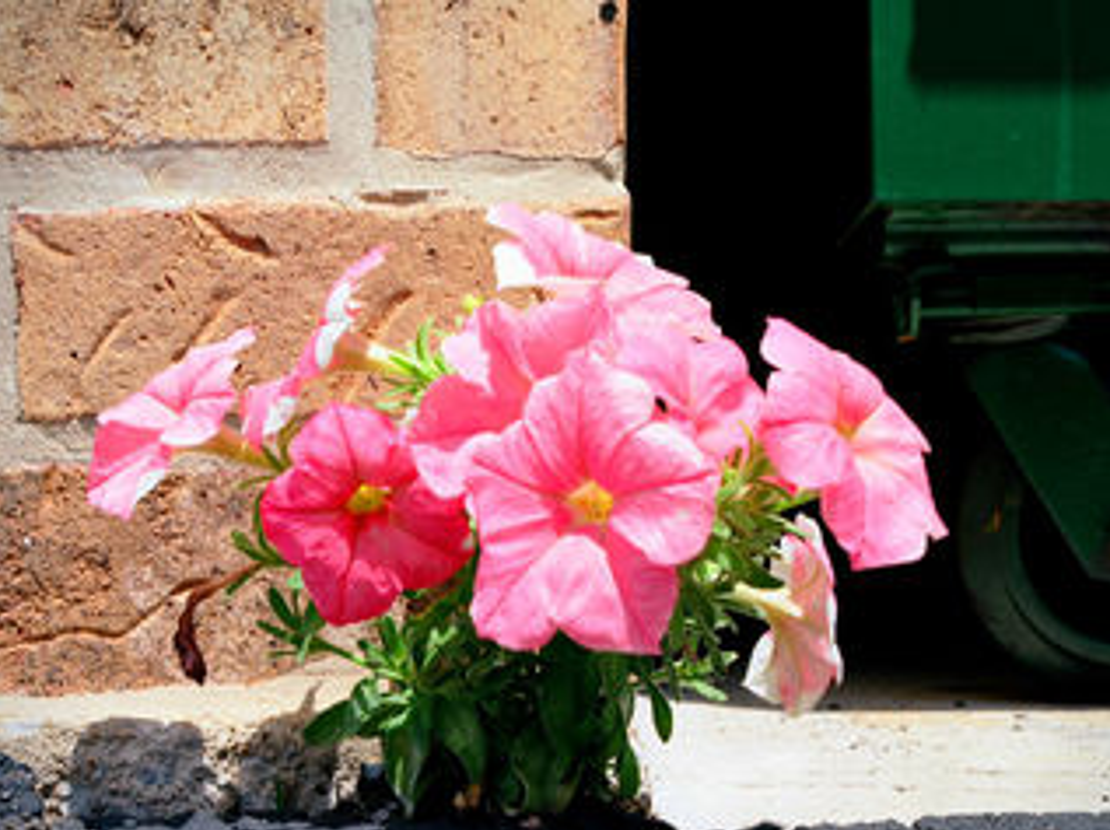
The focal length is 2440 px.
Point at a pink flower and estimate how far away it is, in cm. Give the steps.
Position in the image: (586, 516)
Opposite edges: (540, 646), (618, 369)
Apparent size = √((618 - 540)² + (646 - 369)²) = 288 px
True size ≈ 7.5 cm
Distance from the camera = focal length × true size / apparent size = 2440 × 7.5 / 288 = 63.5 cm
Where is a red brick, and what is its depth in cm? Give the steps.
Position in the image: (232, 285)
Opposite edges: (22, 320), (625, 222)
Apparent size = √((625 - 22)² + (320 - 222)²) = 611 px
True size ≈ 19.8 cm
Distance from the camera = focal length × true size / apparent size = 2440 × 19.8 / 611 = 79.1 cm
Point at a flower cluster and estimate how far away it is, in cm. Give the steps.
Position in the image: (544, 502)
Opposite edges: (89, 495), (936, 516)
Apparent size = √((936 - 89)² + (516 - 495)²) = 847 px
True size ≈ 23.2 cm
Distance from the camera = focal length × true size / apparent size = 2440 × 23.2 / 847 = 66.8 cm
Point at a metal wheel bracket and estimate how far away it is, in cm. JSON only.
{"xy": [1080, 460], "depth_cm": 109.8}
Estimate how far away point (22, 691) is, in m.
0.791
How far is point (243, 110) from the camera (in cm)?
79.4
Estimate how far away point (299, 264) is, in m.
0.792
